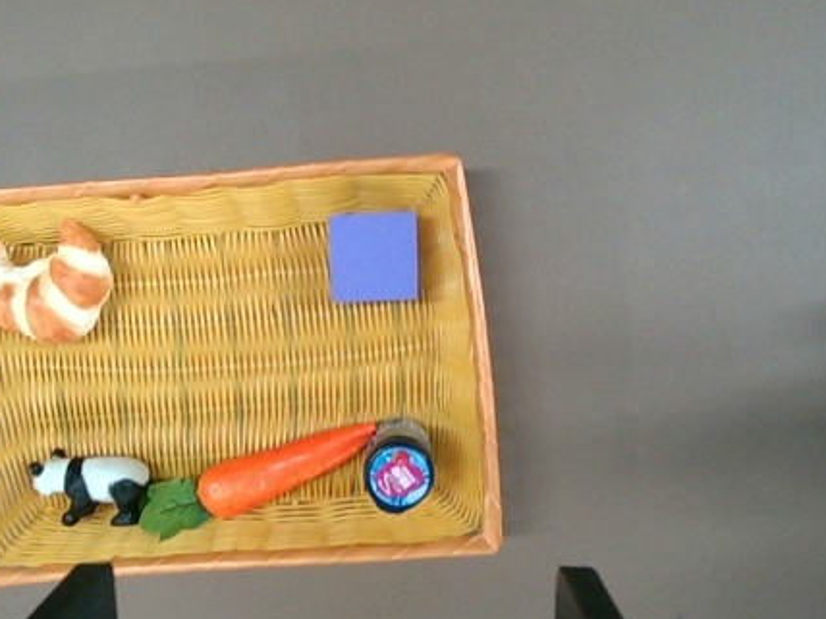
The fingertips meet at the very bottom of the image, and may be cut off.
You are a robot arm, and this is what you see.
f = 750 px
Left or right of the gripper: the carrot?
Left
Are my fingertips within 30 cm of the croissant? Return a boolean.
False
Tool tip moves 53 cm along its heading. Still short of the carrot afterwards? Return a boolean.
False
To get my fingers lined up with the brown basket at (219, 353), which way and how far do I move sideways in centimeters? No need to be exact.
12 cm to the left
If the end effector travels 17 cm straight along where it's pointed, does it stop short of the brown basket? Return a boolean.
True
